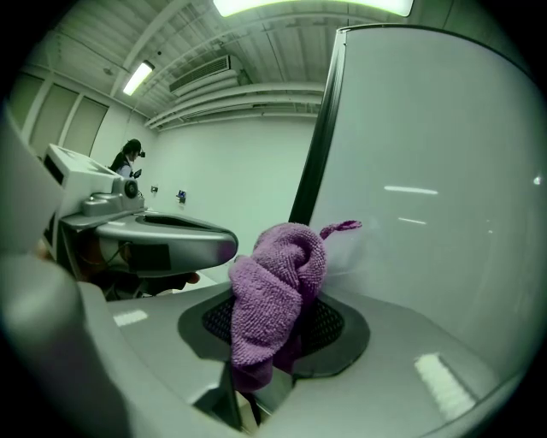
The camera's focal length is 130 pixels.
How far back from the lens is the cloth at (275, 279)?

About 0.2 feet

the spot at pixel (193, 140) further from lens than the spot at pixel (272, 114)
Reply YES or NO.

YES

Please compare the spot at pixel (230, 257) and the spot at pixel (290, 115) and say which is nearer to the camera.

The spot at pixel (230, 257)

Could you estimate how far the spot at pixel (186, 168) is from the camera?

About 6.4 feet

What's the distance to the spot at pixel (227, 170) from the camera position?

About 5.6 feet

